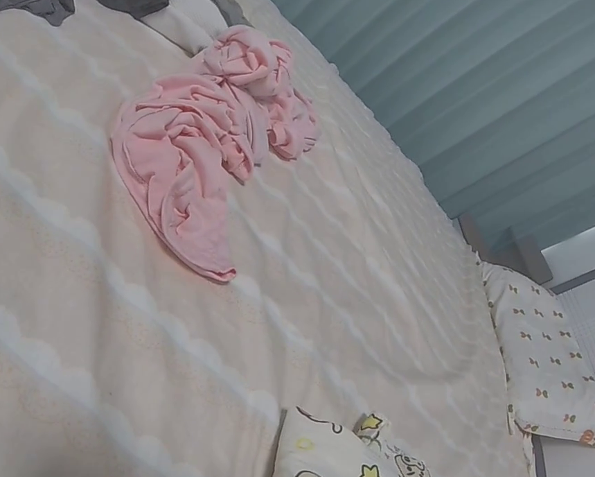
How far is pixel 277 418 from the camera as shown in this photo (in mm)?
239

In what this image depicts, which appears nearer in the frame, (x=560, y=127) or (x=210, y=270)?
(x=210, y=270)

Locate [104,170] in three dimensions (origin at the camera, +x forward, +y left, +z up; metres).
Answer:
(0.252, 0.141, 0.057)

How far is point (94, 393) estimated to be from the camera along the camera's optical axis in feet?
0.518

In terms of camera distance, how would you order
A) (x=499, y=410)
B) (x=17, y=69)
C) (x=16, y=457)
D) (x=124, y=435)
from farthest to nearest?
(x=499, y=410) > (x=17, y=69) > (x=124, y=435) > (x=16, y=457)

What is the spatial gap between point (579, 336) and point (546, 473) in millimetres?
535

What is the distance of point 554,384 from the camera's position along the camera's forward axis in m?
0.863

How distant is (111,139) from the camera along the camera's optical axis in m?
0.272

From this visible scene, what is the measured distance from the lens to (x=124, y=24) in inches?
15.77

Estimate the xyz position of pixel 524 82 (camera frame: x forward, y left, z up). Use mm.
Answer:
(1277, -858, 639)

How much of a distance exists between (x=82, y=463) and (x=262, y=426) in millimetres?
129

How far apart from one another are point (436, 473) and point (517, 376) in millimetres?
668

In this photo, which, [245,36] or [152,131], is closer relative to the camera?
[152,131]

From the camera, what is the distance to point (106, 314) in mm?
190

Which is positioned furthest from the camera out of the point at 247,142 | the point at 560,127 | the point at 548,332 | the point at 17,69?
the point at 560,127

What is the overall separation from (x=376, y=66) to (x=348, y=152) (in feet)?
2.834

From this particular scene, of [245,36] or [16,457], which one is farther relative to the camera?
[245,36]

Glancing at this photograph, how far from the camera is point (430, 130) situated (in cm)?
146.6

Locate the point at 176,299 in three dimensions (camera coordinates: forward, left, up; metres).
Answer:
(0.237, 0.083, -0.040)

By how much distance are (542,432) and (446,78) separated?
1.245 metres

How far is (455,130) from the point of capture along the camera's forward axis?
1442mm

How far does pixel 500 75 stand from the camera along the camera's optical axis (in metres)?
1.290

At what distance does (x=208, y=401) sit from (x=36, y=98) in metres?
0.265
